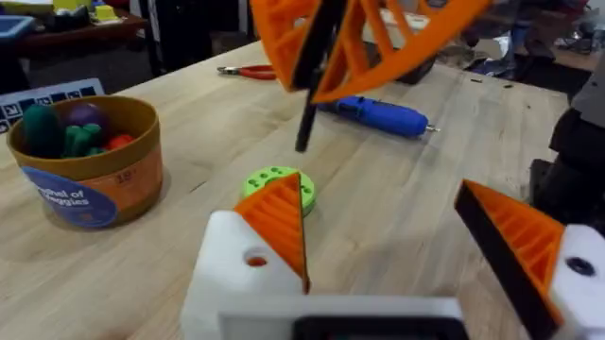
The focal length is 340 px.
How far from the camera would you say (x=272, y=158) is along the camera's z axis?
0.51m

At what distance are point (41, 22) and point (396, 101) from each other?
53.89 inches

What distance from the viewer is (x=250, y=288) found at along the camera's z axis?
0.12 metres

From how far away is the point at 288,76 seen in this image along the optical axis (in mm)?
110

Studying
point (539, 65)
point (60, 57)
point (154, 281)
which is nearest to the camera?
point (154, 281)

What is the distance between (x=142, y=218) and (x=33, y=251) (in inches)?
4.08

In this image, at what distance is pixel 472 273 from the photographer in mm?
361

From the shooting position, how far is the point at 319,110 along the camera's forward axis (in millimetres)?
643

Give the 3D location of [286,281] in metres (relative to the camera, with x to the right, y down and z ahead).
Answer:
(-0.005, 0.040, 0.125)

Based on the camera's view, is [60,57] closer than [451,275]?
No

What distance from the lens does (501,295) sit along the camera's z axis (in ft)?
1.12

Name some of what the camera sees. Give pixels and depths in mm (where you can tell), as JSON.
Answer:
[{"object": "thin black screw", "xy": [304, 112]}, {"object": "blue screwdriver", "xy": [379, 115], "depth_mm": 574}]

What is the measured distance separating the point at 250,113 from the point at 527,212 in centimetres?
50.4

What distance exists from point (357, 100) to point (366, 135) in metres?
0.07

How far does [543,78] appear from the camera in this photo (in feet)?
4.01

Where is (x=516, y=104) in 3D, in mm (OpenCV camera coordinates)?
(460, -147, 731)

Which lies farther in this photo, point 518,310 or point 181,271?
point 181,271

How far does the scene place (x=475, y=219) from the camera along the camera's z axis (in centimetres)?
17.6
